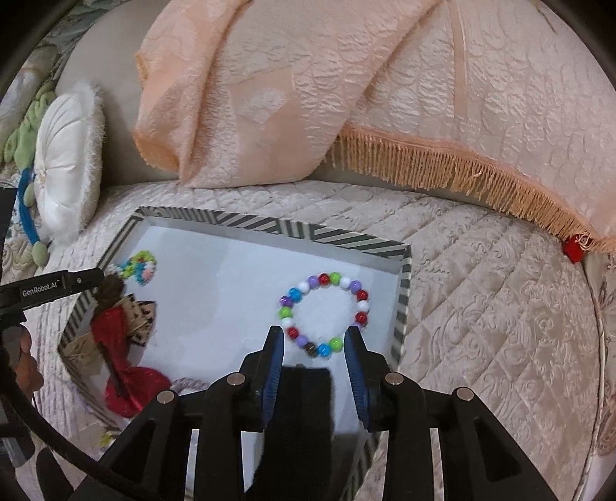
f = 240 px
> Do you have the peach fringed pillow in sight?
Yes
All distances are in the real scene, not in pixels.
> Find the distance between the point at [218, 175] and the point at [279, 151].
About 0.103 meters
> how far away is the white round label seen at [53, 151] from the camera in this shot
White round label not found
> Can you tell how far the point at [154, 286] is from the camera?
About 0.216 meters
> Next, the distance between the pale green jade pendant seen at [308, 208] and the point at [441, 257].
No pale green jade pendant in this image
